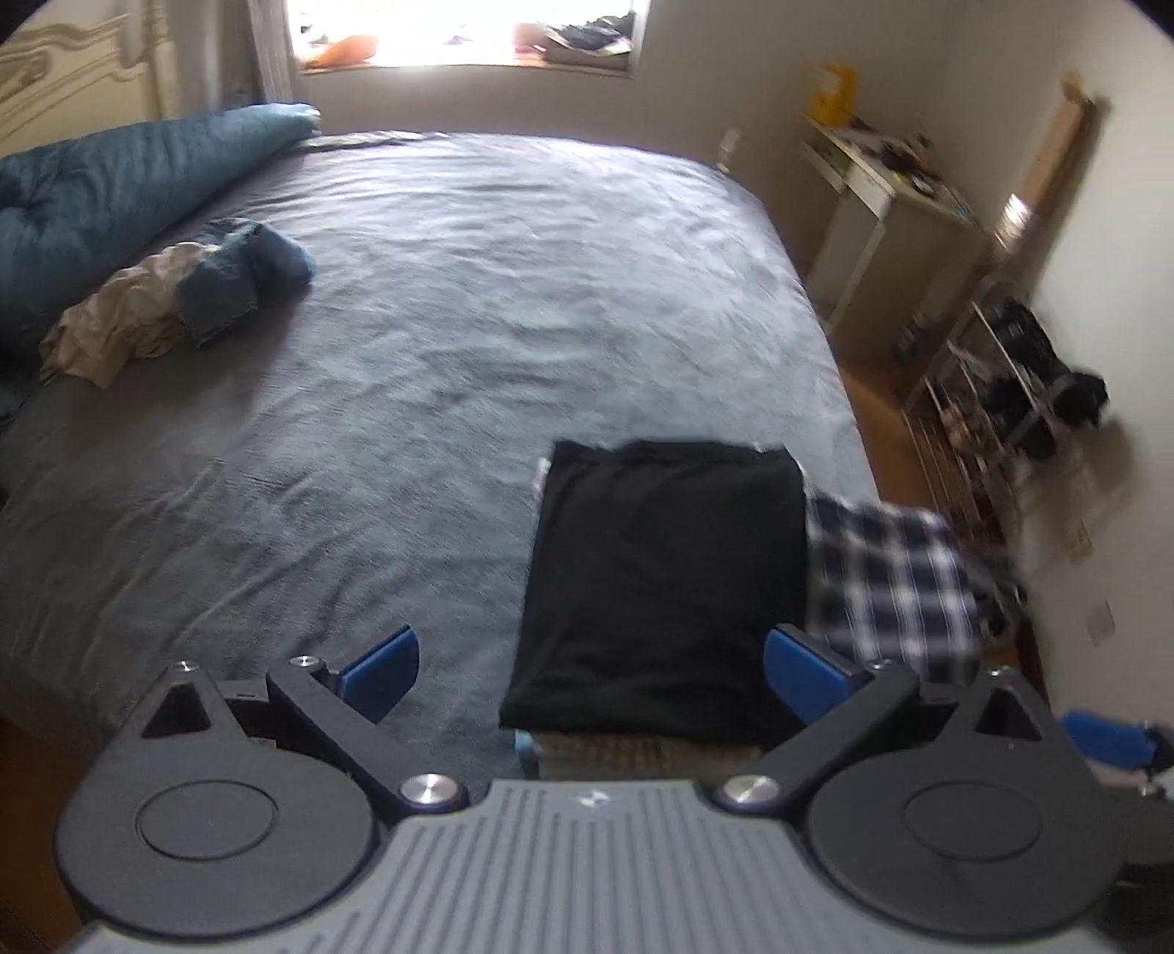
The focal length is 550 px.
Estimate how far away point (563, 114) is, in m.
1.735
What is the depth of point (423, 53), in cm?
161.3
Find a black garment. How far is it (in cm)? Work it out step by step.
Location: (670, 555)
Edge pixels: (528, 582), (805, 598)
Size in the image = √((805 − 528)² + (598 − 582)²) = 277 px
Real size ≈ 21.9 cm
Depth = focal length × real size ÷ size in the image = 550 × 21.9 ÷ 277 = 43.5 cm
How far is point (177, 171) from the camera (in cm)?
76.7
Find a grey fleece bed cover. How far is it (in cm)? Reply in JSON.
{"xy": [315, 481], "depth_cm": 59.5}
